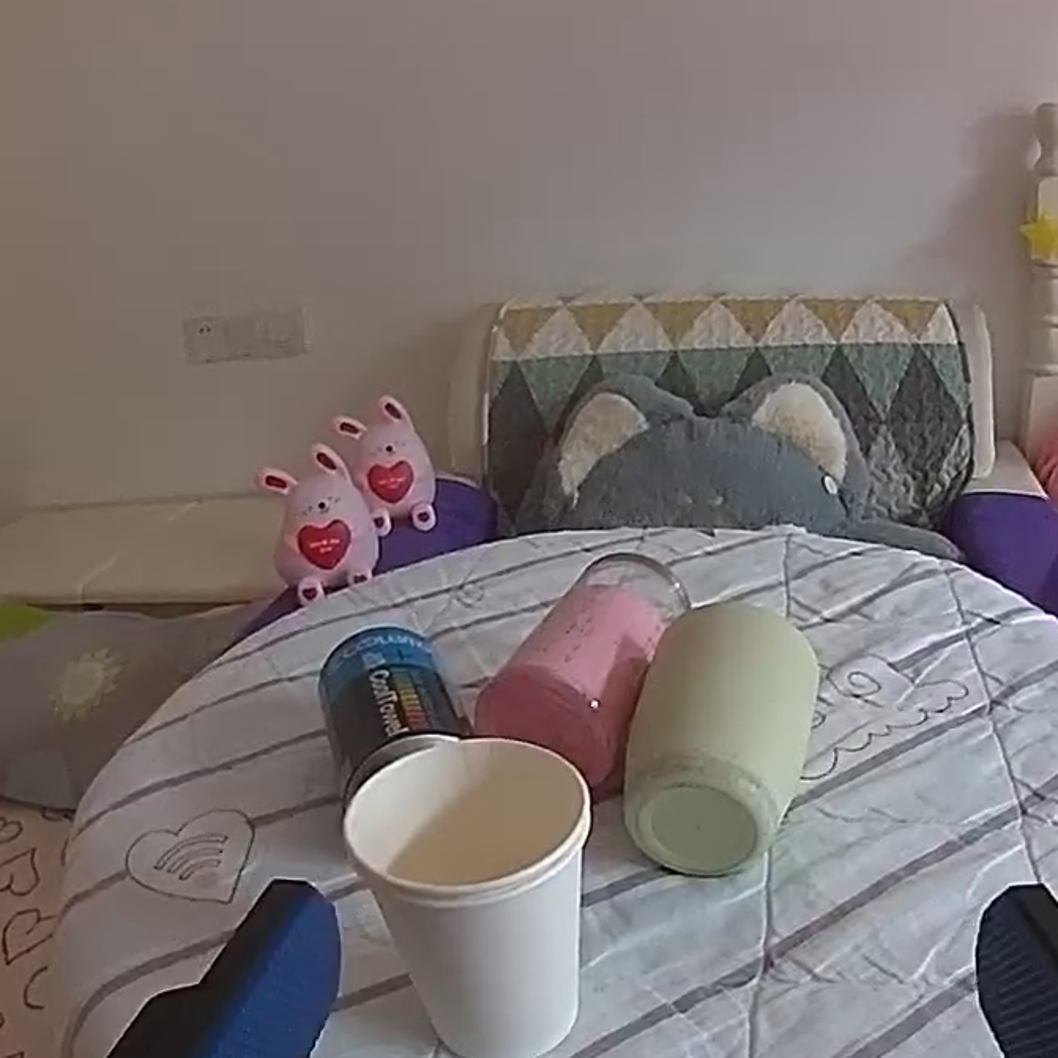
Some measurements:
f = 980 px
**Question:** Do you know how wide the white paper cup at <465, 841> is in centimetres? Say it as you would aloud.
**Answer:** six centimetres

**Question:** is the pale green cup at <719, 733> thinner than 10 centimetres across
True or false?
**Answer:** true

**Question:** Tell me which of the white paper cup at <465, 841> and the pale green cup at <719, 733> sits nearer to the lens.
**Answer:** the white paper cup

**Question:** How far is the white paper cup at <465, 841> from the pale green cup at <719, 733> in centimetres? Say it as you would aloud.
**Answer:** twelve centimetres

